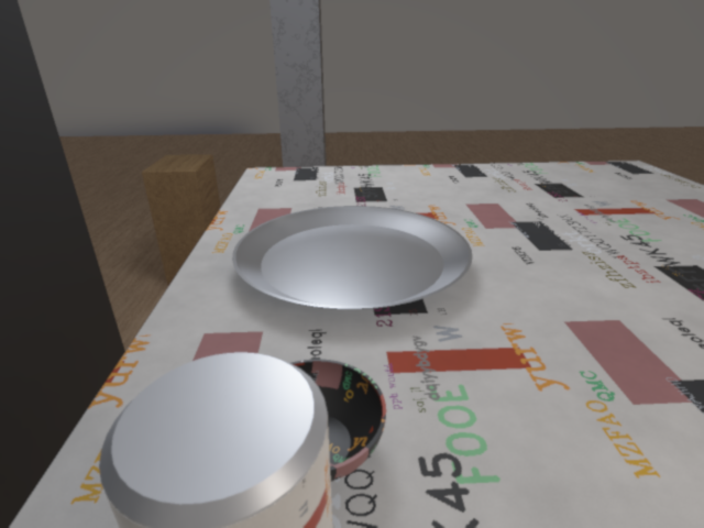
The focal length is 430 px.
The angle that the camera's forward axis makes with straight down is 63 deg.
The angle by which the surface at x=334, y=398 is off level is 44 deg.
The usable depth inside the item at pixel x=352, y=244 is 1.7 cm.
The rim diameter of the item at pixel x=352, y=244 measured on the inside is 25.2 cm.
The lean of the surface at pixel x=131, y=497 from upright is 45 deg.
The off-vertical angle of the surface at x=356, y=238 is 90 deg.
